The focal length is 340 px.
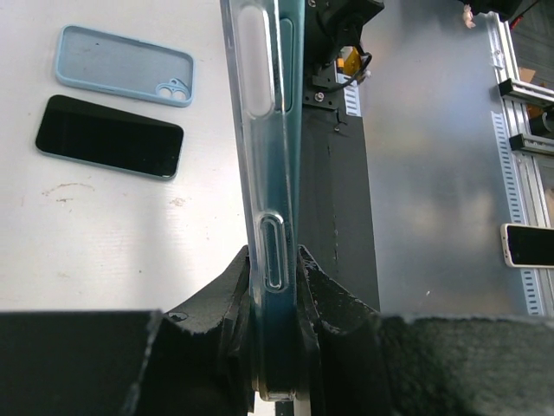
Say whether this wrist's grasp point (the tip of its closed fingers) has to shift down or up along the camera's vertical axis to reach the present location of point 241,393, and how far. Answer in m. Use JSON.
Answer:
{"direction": "down", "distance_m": 0.027}

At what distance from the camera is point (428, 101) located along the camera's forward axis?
609mm

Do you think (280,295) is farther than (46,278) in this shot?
No

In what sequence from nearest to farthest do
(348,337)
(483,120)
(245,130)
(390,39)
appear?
(348,337)
(245,130)
(390,39)
(483,120)

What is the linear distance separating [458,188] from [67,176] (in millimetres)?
588

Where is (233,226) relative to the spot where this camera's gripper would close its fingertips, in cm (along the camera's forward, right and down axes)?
(27.1, -5.5, 0.1)

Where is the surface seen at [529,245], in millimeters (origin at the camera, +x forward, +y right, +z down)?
(615, 462, 63)

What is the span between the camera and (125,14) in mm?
415

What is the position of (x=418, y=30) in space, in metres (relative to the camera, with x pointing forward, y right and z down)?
(0.641, 0.269, -0.344)

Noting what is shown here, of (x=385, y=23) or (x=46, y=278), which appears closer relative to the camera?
(x=46, y=278)

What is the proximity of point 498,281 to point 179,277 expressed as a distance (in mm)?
530

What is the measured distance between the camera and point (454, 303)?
0.530 meters

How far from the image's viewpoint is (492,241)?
1.954 ft

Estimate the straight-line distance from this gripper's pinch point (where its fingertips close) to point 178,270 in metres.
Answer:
0.265

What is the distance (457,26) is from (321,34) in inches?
16.57

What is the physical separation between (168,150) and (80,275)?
0.165 meters

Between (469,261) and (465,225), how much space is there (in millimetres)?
61

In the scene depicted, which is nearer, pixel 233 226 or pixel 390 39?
pixel 233 226

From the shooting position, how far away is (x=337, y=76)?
525mm

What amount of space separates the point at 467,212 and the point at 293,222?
0.595 m

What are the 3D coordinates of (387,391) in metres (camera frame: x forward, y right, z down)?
(0.036, 0.012, 0.019)

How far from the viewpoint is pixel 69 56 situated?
1.234 ft

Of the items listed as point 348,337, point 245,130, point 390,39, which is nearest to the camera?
point 348,337

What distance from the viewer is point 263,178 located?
82 millimetres

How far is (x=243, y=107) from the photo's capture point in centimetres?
7.7

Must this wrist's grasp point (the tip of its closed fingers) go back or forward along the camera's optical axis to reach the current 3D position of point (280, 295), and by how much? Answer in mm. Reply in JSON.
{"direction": "back", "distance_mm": 57}

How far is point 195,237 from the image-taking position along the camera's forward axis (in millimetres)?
399
